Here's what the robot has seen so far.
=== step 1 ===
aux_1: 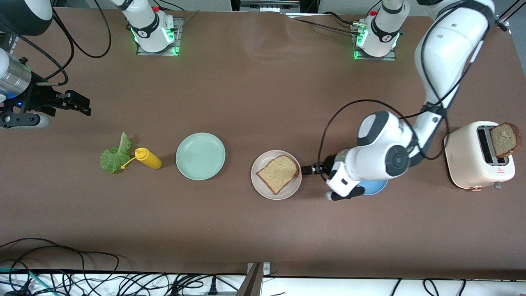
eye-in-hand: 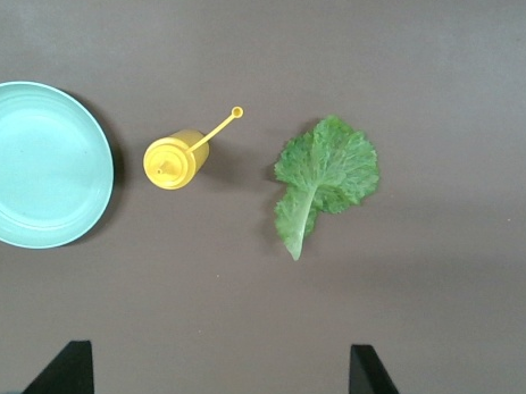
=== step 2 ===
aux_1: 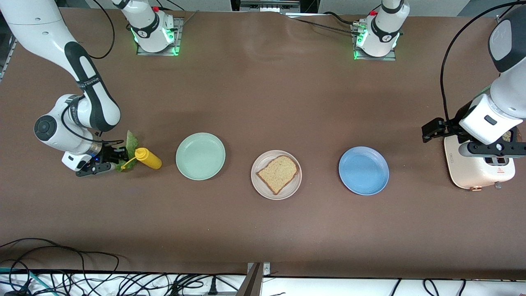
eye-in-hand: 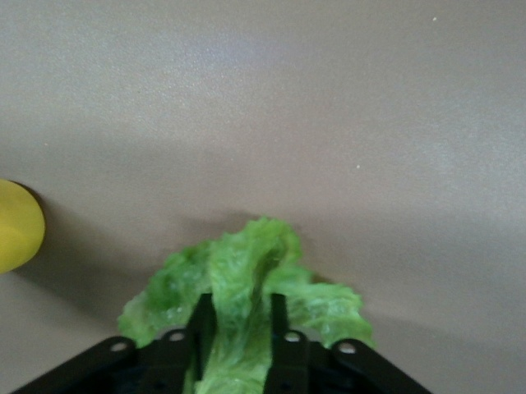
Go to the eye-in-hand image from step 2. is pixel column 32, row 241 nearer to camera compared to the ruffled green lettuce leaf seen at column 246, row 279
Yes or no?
No.
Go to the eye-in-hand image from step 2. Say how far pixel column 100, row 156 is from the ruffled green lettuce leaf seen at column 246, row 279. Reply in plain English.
Straight-line distance, pixel column 100, row 156 to the ruffled green lettuce leaf seen at column 246, row 279: 3.8 inches.
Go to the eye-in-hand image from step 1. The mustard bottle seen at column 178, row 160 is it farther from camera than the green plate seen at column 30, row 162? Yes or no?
No.
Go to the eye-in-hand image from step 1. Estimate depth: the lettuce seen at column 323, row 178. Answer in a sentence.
The distance between the camera and the lettuce seen at column 323, row 178 comes out to 20.7 inches.
